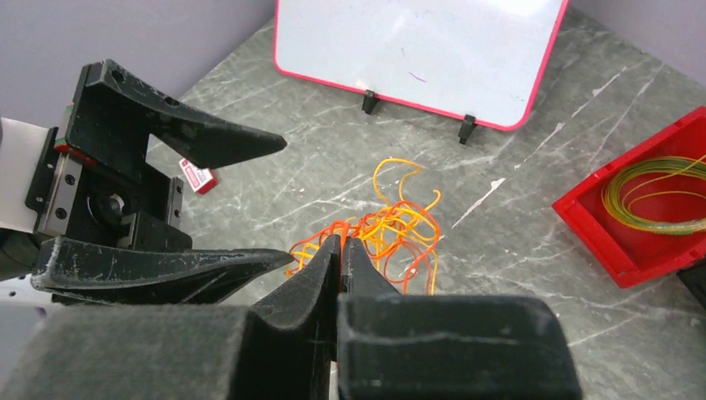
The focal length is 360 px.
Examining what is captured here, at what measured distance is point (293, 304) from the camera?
78mm

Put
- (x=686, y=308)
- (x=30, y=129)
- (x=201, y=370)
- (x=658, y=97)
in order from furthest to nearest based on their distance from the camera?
(x=658, y=97) > (x=686, y=308) > (x=30, y=129) > (x=201, y=370)

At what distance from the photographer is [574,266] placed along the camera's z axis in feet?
1.454

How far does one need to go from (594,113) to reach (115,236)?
1.846ft

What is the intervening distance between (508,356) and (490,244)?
18.52 inches

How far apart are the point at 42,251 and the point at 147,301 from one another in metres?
0.059

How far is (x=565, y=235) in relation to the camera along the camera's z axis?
0.456 meters

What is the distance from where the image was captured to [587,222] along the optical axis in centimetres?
41.5

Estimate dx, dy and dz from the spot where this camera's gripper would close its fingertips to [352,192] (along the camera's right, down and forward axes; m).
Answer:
(-0.004, -0.027, 0.383)

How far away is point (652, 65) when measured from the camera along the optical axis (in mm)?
496

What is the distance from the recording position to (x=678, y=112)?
1.542 ft

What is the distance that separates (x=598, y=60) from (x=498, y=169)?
220 millimetres

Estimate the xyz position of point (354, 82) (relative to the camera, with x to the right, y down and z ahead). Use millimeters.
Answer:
(-8, -178, 552)

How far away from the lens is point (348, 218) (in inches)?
20.55

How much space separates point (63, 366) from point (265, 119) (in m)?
0.605

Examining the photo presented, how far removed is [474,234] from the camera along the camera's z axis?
0.479m

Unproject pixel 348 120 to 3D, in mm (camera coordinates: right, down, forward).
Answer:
(-17, -122, 569)

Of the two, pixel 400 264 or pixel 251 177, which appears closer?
pixel 400 264

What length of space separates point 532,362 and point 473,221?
47.5 centimetres

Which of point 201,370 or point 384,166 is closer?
point 201,370

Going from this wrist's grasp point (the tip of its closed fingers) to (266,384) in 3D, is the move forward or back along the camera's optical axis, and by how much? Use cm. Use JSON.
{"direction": "back", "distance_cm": 11.1}

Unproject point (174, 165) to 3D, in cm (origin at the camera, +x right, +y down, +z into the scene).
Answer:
(-31.7, -5.6, 61.5)

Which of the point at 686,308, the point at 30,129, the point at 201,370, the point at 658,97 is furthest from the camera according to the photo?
the point at 658,97

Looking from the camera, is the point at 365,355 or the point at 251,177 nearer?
the point at 365,355

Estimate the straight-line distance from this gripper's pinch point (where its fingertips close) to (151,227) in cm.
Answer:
14.8

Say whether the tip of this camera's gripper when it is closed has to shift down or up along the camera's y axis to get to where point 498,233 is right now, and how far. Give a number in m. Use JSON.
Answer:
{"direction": "down", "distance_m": 0.028}

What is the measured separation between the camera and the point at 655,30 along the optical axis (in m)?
0.476
